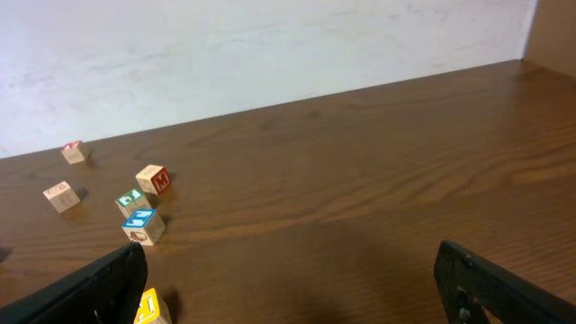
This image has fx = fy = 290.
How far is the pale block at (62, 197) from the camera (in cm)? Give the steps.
Physical size ≈ 3.7 cm
Endpoints: (54, 186), (69, 207)
Apparent size = √((69 - 54)² + (207 - 186)²) = 26 px
Depth = focal length × physical size / apparent size = 290 × 3.7 / 26 = 41.3 cm
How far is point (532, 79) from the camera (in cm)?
52.3
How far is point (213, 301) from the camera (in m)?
0.269
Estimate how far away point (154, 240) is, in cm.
34.0
